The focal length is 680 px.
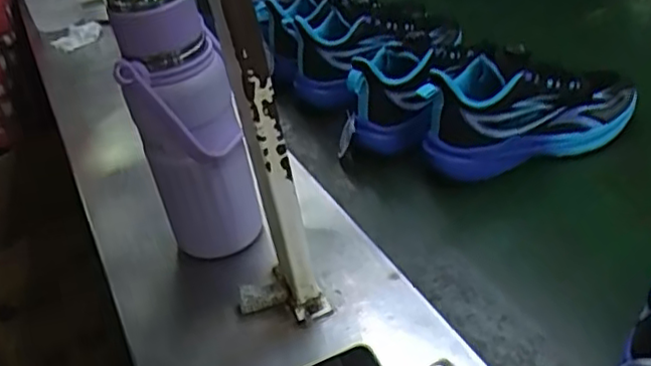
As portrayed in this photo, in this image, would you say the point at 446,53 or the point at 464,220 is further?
the point at 446,53

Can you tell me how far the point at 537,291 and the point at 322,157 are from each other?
12.83 inches

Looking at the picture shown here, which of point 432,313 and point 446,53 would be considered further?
point 446,53

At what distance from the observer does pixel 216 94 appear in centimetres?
57.6

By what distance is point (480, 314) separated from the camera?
0.577m

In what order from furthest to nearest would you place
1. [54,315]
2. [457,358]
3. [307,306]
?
[54,315]
[307,306]
[457,358]

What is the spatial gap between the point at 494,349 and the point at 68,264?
747 mm

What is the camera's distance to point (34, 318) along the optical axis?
3.681 ft

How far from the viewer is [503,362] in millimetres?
530

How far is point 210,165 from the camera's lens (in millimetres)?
591

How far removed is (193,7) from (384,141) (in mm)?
309

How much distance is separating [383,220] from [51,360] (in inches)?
29.45

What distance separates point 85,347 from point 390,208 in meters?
0.695

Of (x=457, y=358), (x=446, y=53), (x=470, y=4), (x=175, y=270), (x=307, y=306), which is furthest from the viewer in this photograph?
(x=470, y=4)

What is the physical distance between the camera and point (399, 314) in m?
0.561

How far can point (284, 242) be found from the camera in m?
0.551

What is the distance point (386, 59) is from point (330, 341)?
1.210ft

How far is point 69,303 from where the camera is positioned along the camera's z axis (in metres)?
1.107

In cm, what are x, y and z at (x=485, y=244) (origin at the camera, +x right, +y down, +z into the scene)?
(15.1, 5.9, 64.3)

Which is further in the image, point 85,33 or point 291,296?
point 85,33

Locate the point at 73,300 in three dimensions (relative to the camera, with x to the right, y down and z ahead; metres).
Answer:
(-0.414, 0.193, 1.104)

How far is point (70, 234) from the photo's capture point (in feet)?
3.354

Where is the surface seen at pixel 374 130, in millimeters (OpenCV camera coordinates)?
(57, -61, 786)
